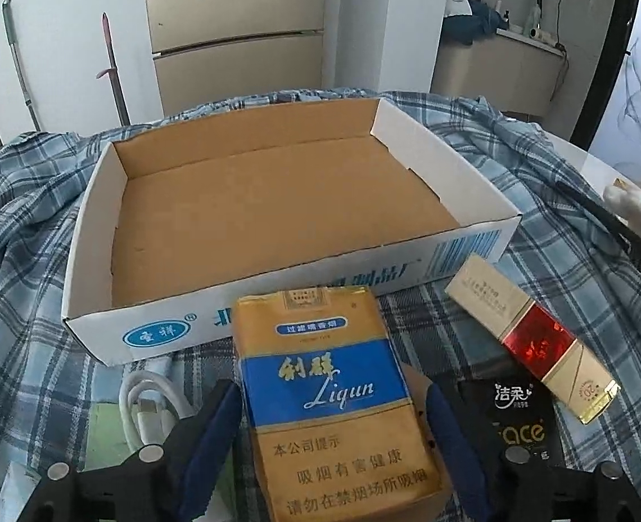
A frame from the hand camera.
Operator: Give the depth of the point at 343,109 relative to the camera. Answer in inches.
Robot: 11.4 inches
Operator: What is the Euclidean distance between the point at 53,396 and the point at 501,341? Answer in inches.
Robot: 8.5 inches
Operator: Now find how far the point at 363,22 is from the point at 542,473. Answer in inches.
Robot: 58.9 inches
Operator: camera to the point at 501,341 distance pls
Answer in inches.
Robot: 4.9 inches
Operator: Next: the point at 53,396 or the point at 363,22, which is closer to the camera?
Robot: the point at 53,396
Operator: please estimate depth for the point at 492,21
Answer in inches.
Robot: 39.5 inches
Operator: How far apart, point to point, are the point at 343,109 and the point at 208,378? Answer in inches.
Robot: 9.8 inches
